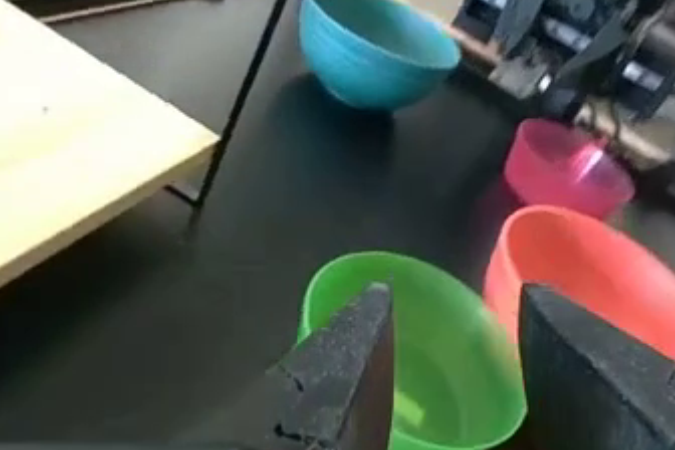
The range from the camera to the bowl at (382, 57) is 52 centimeters.
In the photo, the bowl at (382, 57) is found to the left of the gripper.
